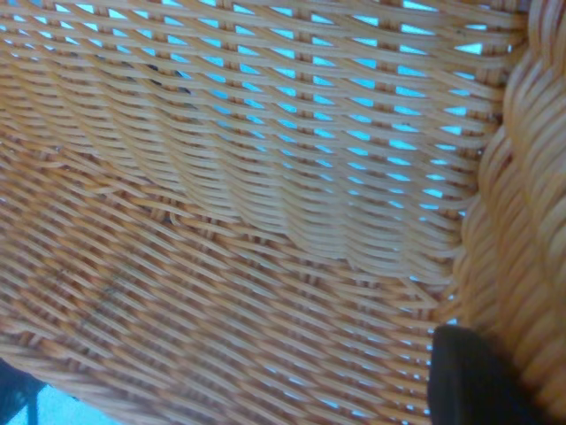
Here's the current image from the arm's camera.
> Find the real distance, not the image one, between the surface at [476, 344] and the surface at [462, 380]. Report lengths in m. Tell me briefly.
About 0.013 m, straight-line.
> distance camera the surface at [476, 344]
Report lengths in m. Answer in a sentence.
Its depth is about 0.109 m.
> Length of the straight line joining the surface at [470, 392] and the surface at [484, 407] (m)? Tell me briefly.
Roughly 0.005 m.
